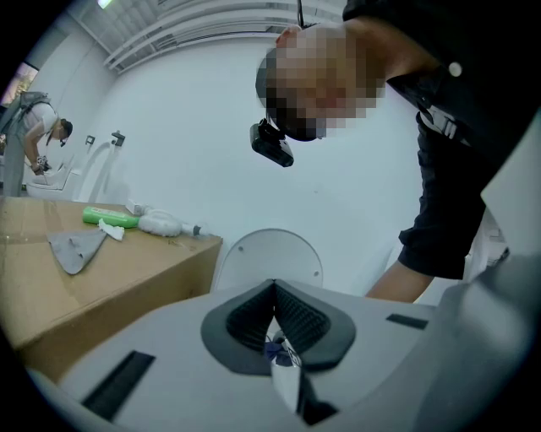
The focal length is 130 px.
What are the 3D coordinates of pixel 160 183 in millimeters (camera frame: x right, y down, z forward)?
(-677, -206, 630)

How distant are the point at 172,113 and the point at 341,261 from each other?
1477mm

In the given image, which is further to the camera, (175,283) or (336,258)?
(336,258)

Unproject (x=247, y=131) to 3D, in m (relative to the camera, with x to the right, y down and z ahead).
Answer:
(-0.125, -0.477, 0.624)

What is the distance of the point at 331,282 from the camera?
63.1 centimetres

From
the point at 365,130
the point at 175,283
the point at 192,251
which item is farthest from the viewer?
the point at 365,130

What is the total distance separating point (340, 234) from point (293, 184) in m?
0.36

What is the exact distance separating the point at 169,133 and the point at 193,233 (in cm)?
72.4

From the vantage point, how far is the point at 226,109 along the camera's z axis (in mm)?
625

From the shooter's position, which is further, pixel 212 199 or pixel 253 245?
pixel 212 199

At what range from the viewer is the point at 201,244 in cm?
48.3

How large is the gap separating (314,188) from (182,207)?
725 mm

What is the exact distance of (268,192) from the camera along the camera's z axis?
24.57 inches

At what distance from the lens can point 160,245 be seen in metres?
0.33

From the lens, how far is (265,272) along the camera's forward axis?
1.318 ft

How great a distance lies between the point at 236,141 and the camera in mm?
625

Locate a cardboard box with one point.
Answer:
(101, 261)

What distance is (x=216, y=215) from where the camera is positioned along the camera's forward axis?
62.6 cm
